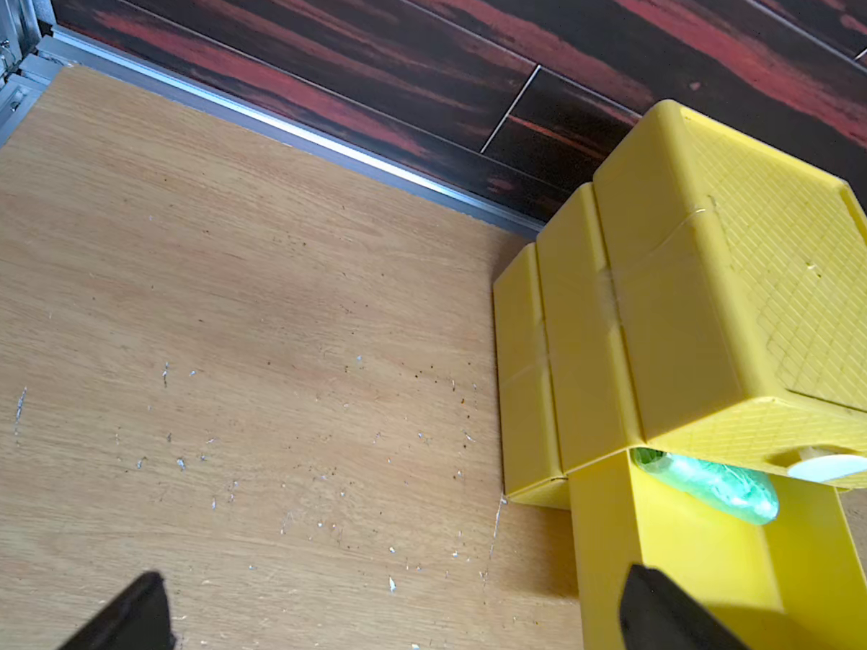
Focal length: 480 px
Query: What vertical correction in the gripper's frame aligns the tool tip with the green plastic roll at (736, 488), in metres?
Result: Shift 0.160 metres down.
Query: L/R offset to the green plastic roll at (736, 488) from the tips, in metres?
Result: Just about 0.238 metres to the right.
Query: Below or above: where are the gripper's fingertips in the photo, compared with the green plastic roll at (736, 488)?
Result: In the photo, the gripper's fingertips are below the green plastic roll at (736, 488).
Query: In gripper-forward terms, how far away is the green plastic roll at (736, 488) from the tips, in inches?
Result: 7.3 inches more.
